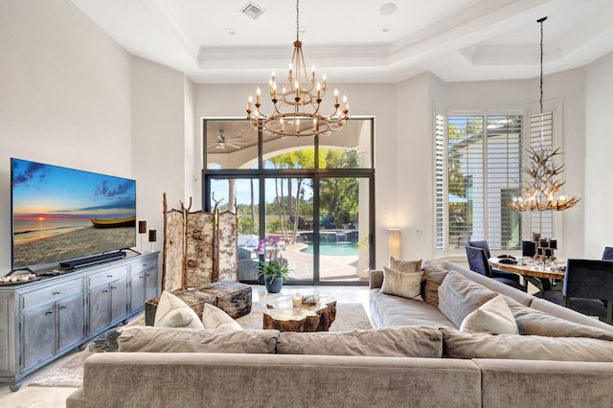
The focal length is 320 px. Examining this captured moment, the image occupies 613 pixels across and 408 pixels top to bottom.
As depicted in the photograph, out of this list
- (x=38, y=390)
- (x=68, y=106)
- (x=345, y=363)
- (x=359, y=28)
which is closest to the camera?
(x=345, y=363)

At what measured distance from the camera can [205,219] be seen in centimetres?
527

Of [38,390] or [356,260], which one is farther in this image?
[356,260]

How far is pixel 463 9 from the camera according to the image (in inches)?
164

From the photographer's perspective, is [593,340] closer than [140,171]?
Yes

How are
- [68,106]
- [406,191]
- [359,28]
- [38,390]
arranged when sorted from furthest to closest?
[406,191]
[359,28]
[68,106]
[38,390]

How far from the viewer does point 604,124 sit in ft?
15.8

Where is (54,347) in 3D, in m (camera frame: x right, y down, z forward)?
(-2.33, 1.32, 2.91)

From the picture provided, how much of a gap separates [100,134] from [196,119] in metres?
1.83

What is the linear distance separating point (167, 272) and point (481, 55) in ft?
19.9

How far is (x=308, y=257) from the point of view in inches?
235

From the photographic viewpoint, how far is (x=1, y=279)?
2660 mm

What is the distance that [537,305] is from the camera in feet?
7.79

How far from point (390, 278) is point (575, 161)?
4109 mm

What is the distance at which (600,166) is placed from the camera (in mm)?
4879

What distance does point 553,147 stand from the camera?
17.8 ft

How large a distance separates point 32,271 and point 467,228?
611 cm

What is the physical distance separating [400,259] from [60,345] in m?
4.79

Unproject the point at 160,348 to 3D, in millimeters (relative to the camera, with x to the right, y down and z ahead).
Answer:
(-733, 724, 1585)

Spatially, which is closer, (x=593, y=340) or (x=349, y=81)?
(x=593, y=340)

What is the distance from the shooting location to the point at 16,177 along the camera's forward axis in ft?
9.36

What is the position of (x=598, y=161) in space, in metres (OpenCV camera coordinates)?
(4.54, -0.66, 4.91)

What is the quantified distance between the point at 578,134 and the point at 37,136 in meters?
7.56
